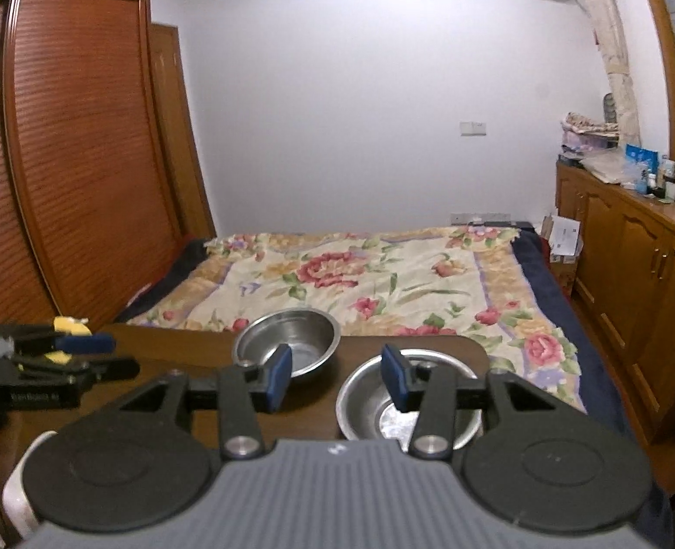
**Straight-line distance, point (395, 122) to point (559, 138)?
[a] 113 centimetres
[b] 69 centimetres**
[a] 113 centimetres

**What's the depth to point (284, 111)?
[a] 832 centimetres
[b] 1716 centimetres
[c] 196 centimetres
[d] 404 centimetres**
[c] 196 centimetres

**Guess how far point (365, 487) is from the lens.
[a] 21 centimetres
[b] 9 centimetres
[c] 2 centimetres
[d] 4 centimetres**
[d] 4 centimetres

**How far from the camera would you say point (293, 251) is?
[a] 143 centimetres
[b] 71 centimetres**
[a] 143 centimetres

